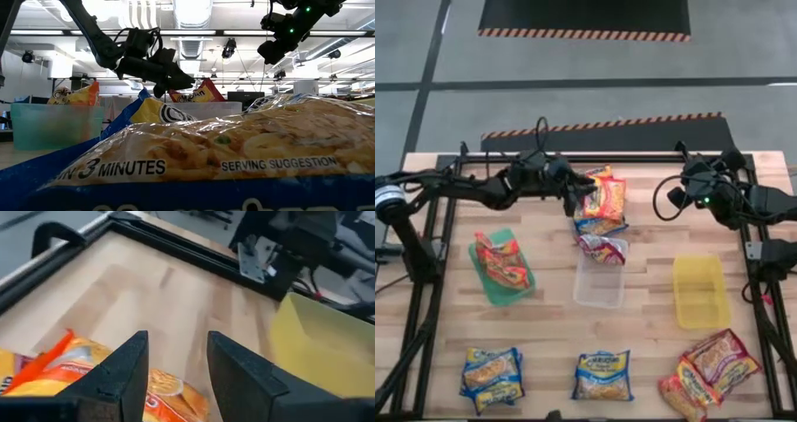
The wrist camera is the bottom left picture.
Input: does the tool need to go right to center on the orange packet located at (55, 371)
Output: No
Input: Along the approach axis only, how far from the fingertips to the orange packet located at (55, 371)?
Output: 0.055 m
